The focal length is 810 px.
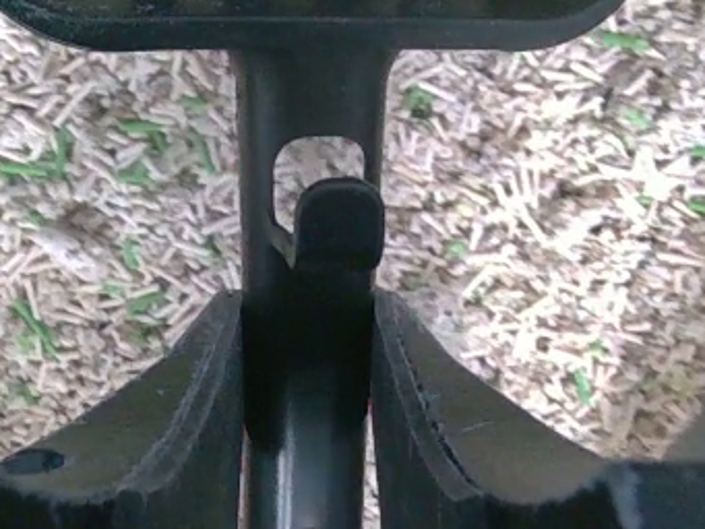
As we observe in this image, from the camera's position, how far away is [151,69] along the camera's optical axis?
171 millimetres

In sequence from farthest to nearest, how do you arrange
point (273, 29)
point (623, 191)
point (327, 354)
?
1. point (623, 191)
2. point (327, 354)
3. point (273, 29)

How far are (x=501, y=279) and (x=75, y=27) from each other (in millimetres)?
119

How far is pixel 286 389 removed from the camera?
0.127 m

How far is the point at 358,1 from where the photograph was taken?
0.113 metres

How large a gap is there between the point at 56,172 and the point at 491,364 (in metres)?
0.110

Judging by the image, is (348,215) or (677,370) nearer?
(348,215)

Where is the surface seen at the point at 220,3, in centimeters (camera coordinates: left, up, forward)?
(1.8, 3.6, 10.8)

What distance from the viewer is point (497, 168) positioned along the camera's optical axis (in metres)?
0.183

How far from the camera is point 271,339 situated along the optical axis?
12.5 cm

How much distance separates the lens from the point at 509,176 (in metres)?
0.184

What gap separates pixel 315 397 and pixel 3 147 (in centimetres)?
9.7

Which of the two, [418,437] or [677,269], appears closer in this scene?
[418,437]

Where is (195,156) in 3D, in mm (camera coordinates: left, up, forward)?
(35, 24, 177)

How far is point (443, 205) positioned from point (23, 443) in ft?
0.388

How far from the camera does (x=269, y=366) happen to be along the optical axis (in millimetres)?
127

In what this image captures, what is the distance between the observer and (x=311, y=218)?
11.8cm

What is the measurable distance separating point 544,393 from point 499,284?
30mm

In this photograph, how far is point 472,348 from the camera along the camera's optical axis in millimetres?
194

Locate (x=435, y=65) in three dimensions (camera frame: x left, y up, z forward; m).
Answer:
(-0.018, 0.044, 0.178)

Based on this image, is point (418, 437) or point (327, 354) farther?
point (327, 354)

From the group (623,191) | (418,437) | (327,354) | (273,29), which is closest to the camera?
(418,437)
